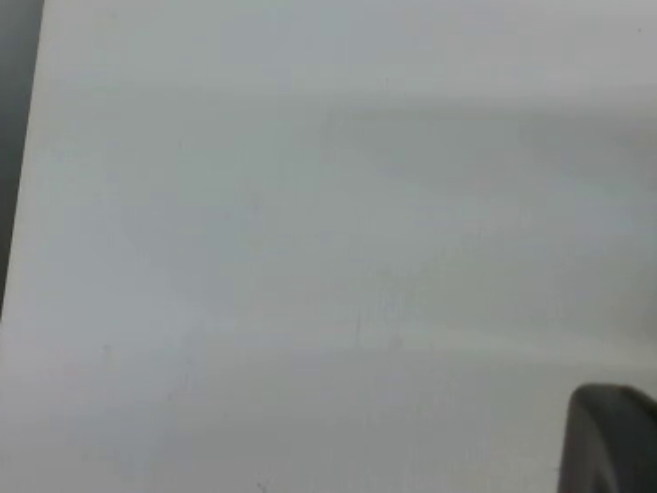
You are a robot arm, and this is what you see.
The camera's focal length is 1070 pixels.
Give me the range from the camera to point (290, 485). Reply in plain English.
Roughly 29.5cm.
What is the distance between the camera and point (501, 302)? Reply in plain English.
35.6cm or so.
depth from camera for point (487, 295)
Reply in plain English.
Roughly 35.8cm.
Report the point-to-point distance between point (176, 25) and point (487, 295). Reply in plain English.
The distance is about 20.4cm.
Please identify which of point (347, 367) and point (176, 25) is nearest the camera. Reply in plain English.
It looks like point (347, 367) is nearer.
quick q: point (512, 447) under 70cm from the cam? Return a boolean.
True
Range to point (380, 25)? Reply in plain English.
I'd estimate 48.7cm.
